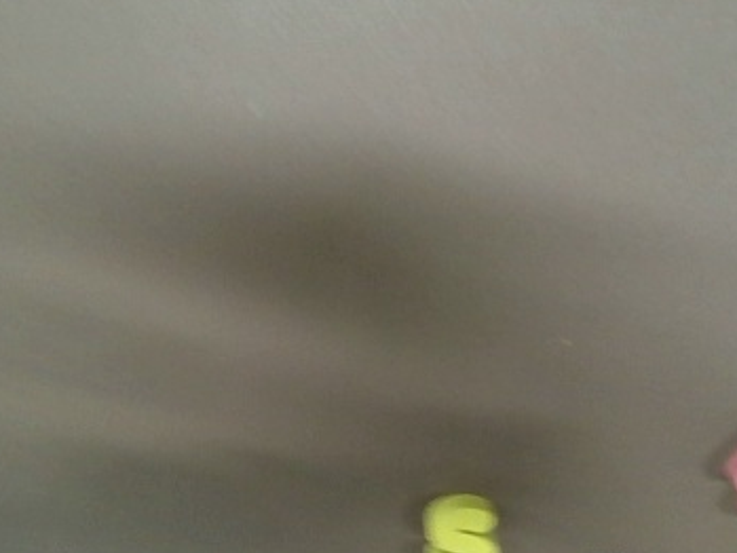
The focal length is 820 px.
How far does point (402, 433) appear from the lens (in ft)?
0.787

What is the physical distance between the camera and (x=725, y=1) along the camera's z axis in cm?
21.0

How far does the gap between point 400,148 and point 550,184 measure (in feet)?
0.139

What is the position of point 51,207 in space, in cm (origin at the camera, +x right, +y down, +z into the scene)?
(-8.4, -1.8, 21.9)

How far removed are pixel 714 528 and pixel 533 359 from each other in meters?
0.084

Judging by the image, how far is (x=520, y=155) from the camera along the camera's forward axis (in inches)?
8.62

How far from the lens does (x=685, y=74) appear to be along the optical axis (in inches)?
8.46

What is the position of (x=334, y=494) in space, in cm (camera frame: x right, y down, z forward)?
(-1.0, 6.5, 24.5)

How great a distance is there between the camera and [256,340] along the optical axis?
23.1cm

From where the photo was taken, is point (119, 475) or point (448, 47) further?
point (119, 475)

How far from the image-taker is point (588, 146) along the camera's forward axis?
0.219 metres

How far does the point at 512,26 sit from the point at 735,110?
0.066 m

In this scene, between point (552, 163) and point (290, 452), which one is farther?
point (290, 452)

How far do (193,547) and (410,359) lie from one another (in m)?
0.087

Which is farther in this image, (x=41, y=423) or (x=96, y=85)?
(x=41, y=423)

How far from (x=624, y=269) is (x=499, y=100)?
0.196 feet

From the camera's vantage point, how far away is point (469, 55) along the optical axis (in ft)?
0.694

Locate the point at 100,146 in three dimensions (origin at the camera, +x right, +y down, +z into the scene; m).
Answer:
(-0.070, -0.034, 0.215)

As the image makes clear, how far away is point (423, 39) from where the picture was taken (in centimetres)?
21.0

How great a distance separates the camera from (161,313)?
22.7cm

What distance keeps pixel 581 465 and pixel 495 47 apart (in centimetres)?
12.5
